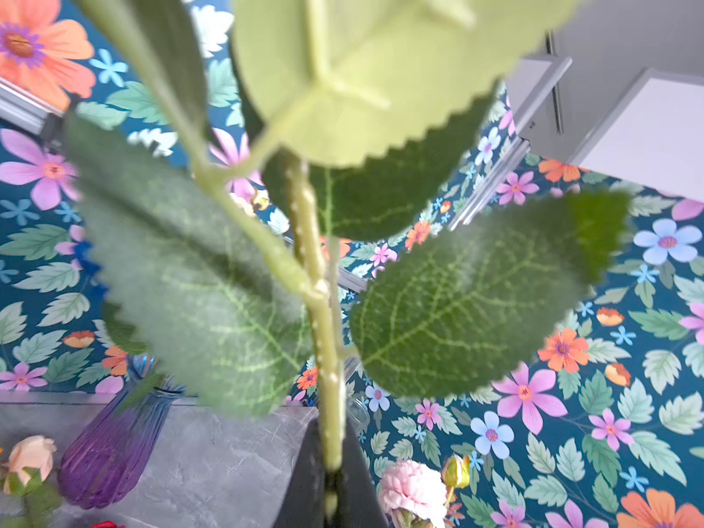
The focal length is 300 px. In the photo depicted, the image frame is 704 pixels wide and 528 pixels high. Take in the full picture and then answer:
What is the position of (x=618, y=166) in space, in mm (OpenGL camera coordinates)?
(630, 216, -745)

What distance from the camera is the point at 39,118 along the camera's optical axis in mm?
299

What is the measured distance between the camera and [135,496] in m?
0.425

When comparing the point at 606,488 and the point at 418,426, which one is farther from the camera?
the point at 418,426

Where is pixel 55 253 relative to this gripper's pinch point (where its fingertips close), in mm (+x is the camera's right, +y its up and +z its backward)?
(-416, 67, -299)

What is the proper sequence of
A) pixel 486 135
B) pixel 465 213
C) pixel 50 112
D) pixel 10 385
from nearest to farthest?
1. pixel 50 112
2. pixel 10 385
3. pixel 486 135
4. pixel 465 213

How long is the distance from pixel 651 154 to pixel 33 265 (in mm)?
1200

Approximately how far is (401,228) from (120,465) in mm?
527

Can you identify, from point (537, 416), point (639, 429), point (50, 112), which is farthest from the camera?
point (537, 416)

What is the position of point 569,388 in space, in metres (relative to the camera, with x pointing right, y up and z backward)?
(0.448, -0.241, -0.637)

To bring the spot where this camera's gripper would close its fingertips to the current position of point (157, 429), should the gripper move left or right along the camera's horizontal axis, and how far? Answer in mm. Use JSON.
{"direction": "left", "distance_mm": 277}

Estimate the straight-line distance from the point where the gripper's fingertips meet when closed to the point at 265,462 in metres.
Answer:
0.670

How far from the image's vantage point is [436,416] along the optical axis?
769mm

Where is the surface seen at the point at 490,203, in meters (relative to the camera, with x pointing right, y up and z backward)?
(0.389, 0.160, -0.864)

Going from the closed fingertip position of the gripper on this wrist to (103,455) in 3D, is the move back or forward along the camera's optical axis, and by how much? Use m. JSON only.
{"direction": "forward", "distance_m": 0.275}

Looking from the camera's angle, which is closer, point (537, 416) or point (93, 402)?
point (93, 402)

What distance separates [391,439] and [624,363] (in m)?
0.542

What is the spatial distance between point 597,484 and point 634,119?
781 mm

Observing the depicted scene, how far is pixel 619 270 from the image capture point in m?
0.651

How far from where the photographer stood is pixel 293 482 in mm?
64

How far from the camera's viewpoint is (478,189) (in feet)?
2.828

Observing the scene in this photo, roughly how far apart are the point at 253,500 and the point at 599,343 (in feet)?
2.450

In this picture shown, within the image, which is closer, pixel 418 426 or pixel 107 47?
pixel 107 47

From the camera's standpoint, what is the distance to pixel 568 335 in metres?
0.666

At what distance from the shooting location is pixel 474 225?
7.4 centimetres

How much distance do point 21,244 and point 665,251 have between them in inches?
42.79

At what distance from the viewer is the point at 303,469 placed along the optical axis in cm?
6.7
